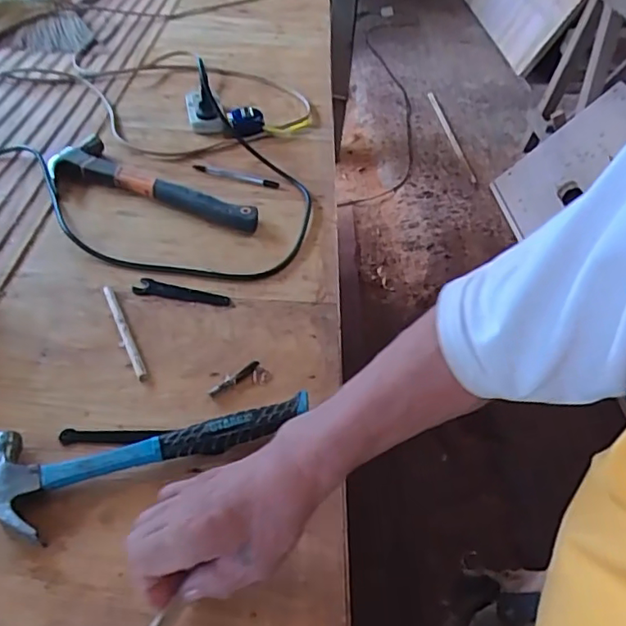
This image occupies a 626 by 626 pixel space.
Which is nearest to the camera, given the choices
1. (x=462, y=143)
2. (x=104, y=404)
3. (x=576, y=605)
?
(x=576, y=605)

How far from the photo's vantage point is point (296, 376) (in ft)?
1.880

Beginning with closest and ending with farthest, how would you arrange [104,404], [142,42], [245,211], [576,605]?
[576,605]
[104,404]
[245,211]
[142,42]

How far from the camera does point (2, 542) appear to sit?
1.426ft

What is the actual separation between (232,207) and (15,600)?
1.632 ft

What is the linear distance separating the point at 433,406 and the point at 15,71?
1.032 meters

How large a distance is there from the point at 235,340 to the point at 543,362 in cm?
33.5

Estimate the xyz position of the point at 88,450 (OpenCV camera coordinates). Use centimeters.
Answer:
(-20.2, 12.3, 49.8)

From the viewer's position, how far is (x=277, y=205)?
797 mm

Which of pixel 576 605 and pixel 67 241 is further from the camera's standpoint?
pixel 67 241

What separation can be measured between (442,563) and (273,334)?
0.930 meters

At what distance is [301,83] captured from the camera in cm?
111.5

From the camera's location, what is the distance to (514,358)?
14.61 inches

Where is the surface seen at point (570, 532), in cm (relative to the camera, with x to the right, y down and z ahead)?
(14.0, 11.9, 30.2)

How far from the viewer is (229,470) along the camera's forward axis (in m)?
0.414

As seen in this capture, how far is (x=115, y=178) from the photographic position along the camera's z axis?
78.3 centimetres

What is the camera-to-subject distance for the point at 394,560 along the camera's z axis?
1.285 metres

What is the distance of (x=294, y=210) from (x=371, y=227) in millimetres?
1470

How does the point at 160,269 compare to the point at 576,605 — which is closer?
the point at 576,605

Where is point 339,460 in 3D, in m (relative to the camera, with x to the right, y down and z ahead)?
(0.019, 0.103, 0.388)

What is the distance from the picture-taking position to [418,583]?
4.167 feet

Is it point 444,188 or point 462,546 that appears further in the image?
point 444,188

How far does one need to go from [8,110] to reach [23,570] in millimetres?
819
